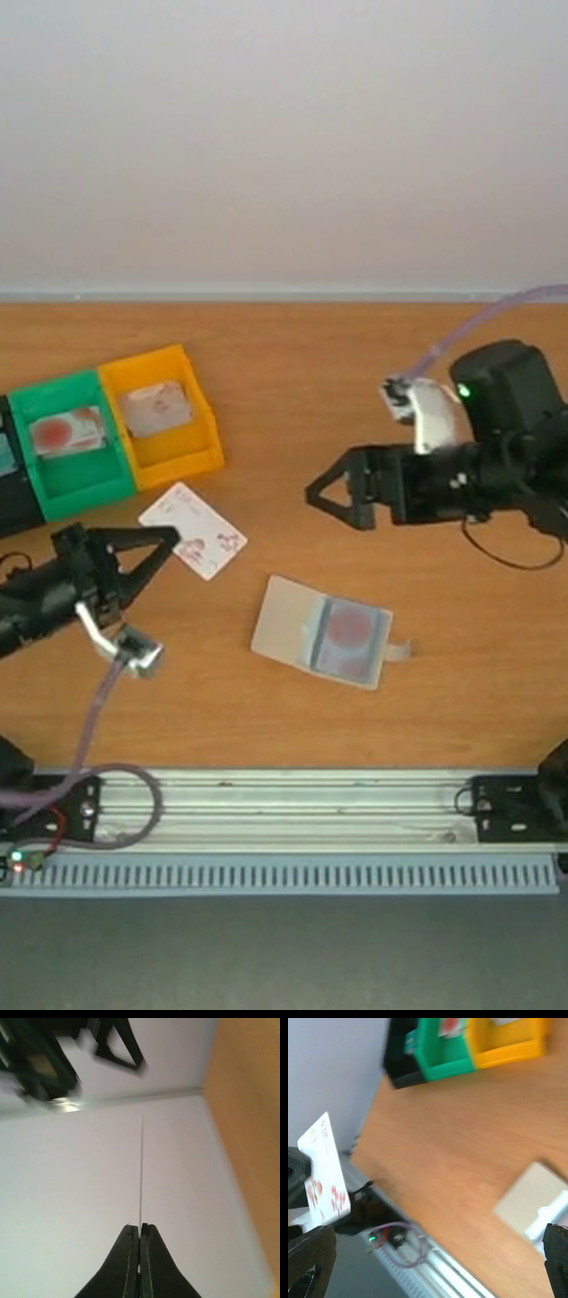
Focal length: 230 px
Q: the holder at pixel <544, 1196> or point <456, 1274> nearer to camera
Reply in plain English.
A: The holder at pixel <544, 1196>, it seems.
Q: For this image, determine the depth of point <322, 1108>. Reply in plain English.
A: Close to 68.3 centimeters.
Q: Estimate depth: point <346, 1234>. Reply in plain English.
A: Depth: 48.6 centimeters.
